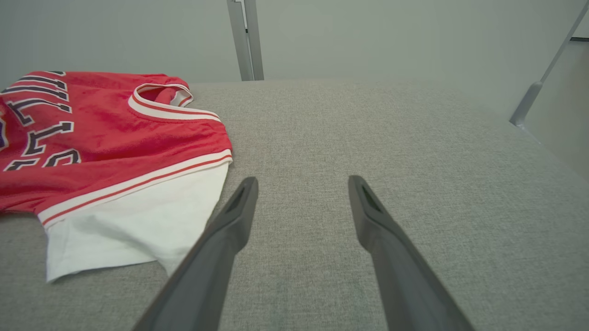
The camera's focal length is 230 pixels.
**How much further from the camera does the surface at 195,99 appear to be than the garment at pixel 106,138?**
122 millimetres

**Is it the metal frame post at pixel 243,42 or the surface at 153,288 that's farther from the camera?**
the metal frame post at pixel 243,42

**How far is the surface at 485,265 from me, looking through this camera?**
161 millimetres

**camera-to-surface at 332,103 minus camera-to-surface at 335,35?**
-331 millimetres

